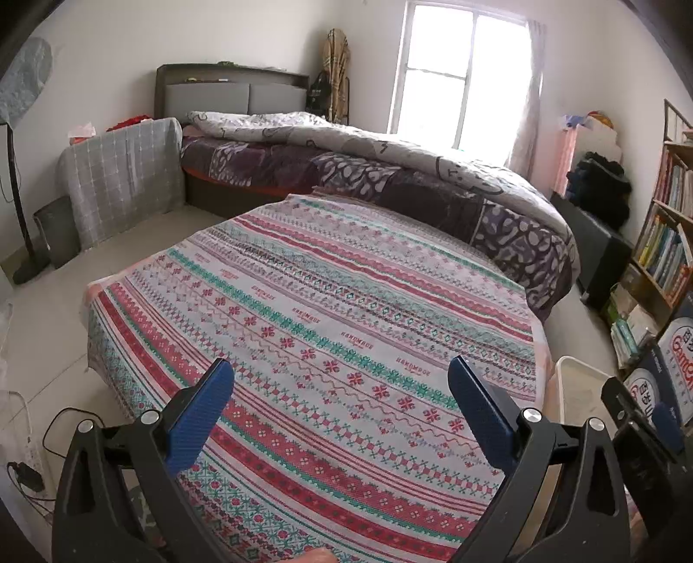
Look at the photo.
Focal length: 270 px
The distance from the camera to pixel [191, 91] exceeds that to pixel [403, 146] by 17.2 inches.
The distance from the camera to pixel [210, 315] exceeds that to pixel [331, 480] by 5.1 inches.
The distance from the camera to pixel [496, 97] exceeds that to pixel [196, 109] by 18.6 inches.
